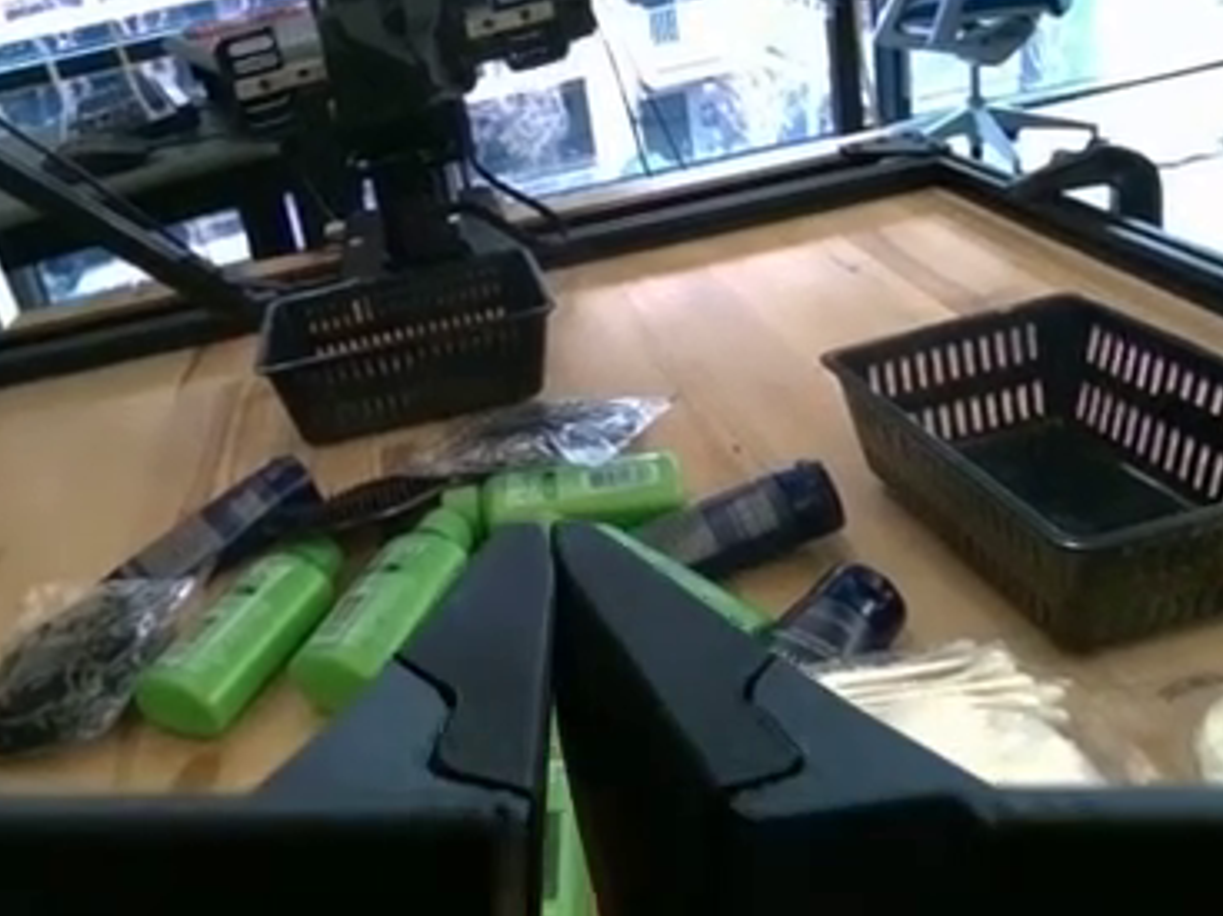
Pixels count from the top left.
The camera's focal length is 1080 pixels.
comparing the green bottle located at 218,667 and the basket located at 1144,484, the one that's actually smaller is the green bottle.
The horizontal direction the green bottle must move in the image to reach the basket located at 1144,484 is right.
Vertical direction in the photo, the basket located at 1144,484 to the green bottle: down.
